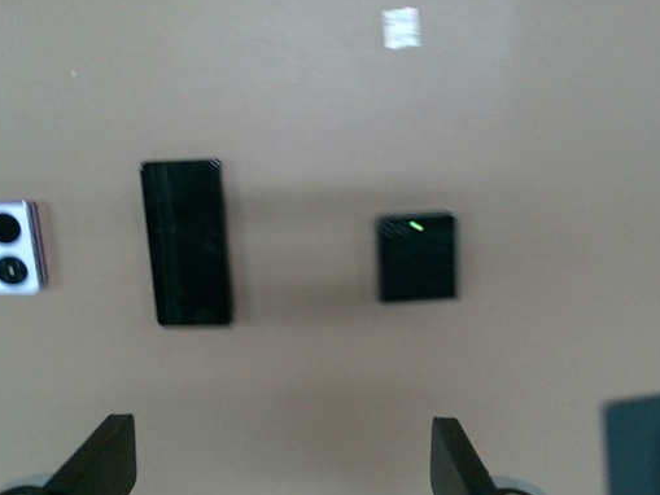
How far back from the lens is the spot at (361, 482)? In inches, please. Close to 21.0 in.
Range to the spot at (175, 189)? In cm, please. Roughly 44.2 cm from the viewpoint.
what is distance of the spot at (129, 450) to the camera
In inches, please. The spot at (129, 450) sits about 5.7 in away.
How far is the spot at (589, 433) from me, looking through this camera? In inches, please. That's 20.4 in.
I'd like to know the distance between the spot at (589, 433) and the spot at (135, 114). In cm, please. 53.7 cm
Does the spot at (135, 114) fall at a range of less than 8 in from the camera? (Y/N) N
